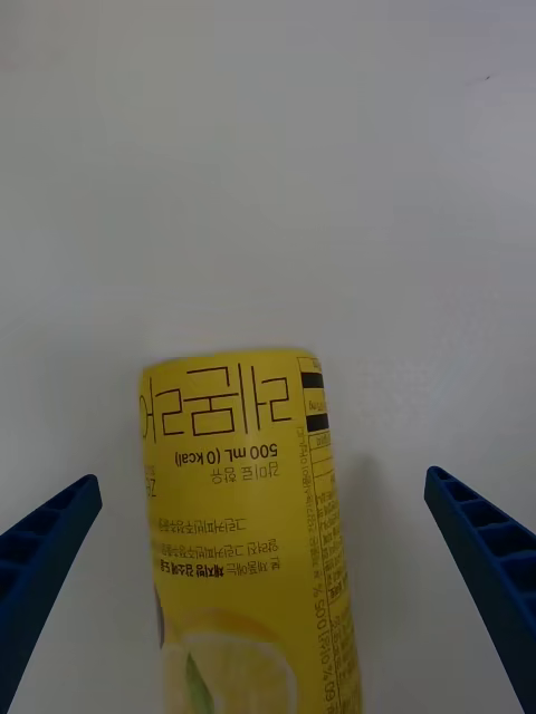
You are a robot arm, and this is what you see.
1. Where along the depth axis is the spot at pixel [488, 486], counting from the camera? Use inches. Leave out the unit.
6.6
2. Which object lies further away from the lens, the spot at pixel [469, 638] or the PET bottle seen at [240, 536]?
spot at pixel [469, 638]
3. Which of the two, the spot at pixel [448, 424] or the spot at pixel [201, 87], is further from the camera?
spot at pixel [201, 87]
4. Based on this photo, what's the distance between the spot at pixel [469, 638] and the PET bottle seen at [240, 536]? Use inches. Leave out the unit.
4.4
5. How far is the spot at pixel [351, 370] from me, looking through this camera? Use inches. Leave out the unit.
7.1
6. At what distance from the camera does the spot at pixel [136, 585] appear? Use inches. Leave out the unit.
7.1
